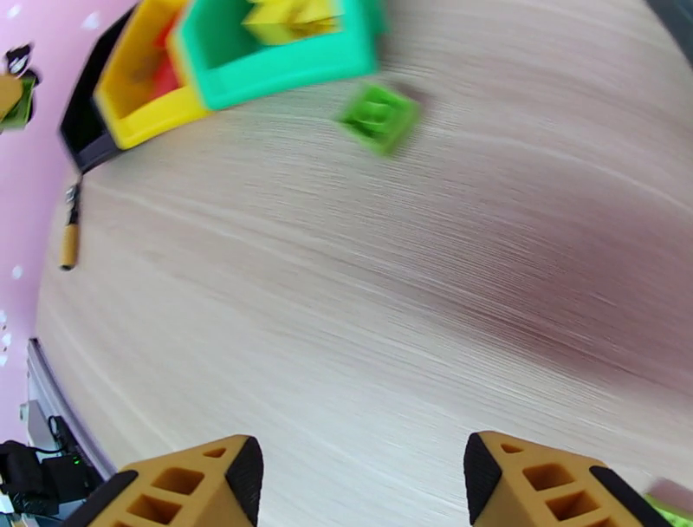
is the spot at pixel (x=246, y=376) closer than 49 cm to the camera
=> yes
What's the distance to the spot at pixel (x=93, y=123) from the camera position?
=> Roughly 31.1 cm.
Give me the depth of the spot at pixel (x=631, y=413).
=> Depth: 12.9 cm.
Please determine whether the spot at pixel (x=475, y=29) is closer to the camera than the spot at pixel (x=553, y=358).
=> no
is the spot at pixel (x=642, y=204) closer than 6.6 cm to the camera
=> no
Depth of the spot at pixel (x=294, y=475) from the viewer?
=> The spot at pixel (x=294, y=475) sits about 19.5 cm away.
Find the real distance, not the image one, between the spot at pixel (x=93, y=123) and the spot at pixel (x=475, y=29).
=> Just about 41.1 cm.
